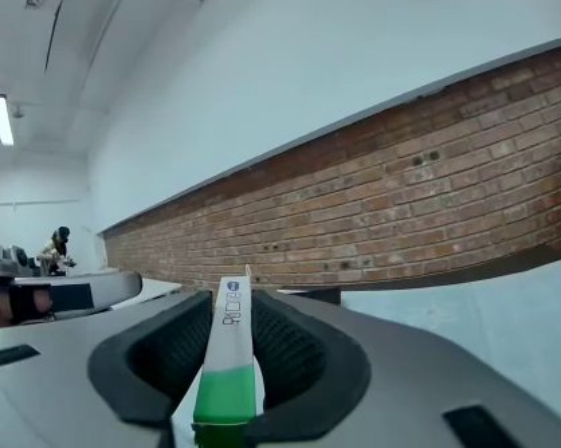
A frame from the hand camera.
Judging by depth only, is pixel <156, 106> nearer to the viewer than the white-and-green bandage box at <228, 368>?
nope
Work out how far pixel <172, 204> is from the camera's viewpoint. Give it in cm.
roughly 149.6cm
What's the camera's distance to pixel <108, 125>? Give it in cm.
roughly 192.5cm
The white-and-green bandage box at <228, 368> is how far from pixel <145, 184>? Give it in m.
roughly 1.820m
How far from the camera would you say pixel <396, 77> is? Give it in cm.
roughly 56.9cm
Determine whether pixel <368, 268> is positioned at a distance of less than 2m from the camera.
yep
